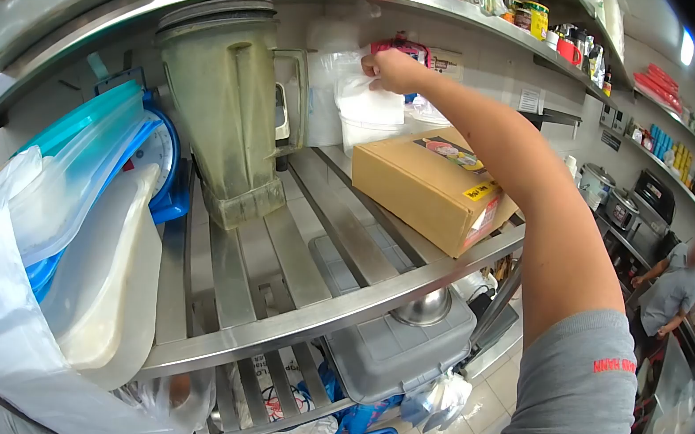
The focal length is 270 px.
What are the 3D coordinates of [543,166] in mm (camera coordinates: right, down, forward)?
(199, -55, 219)

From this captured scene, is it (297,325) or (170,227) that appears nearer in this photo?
(297,325)

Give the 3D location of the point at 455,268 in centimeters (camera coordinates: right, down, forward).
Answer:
(13.4, 6.1, 31.4)

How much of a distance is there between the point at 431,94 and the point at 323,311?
1.103 feet

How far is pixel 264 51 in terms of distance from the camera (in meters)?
0.25

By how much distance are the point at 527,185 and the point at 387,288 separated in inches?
7.31

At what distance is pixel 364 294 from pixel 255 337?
117mm

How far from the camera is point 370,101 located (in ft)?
1.64

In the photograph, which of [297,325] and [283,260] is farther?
[283,260]

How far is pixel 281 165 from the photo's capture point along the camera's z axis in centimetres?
47.5

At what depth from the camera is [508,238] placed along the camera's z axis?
36.4cm

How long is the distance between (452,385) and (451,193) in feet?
2.45

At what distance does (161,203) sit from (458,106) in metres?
0.46

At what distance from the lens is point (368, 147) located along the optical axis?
0.39 meters

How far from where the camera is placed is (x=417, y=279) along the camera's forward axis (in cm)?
29.1

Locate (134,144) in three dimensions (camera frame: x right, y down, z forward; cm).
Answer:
(-23.5, -8.8, 22.8)

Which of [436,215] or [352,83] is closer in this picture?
[436,215]

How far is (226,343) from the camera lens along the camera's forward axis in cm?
21.4

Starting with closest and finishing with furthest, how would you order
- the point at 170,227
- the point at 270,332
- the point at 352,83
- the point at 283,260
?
1. the point at 270,332
2. the point at 283,260
3. the point at 170,227
4. the point at 352,83

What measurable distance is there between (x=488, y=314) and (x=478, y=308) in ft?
0.52

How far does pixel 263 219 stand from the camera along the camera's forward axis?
369 mm

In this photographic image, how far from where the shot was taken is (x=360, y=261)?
310mm

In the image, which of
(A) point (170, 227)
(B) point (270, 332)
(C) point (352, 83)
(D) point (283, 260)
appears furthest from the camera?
(C) point (352, 83)
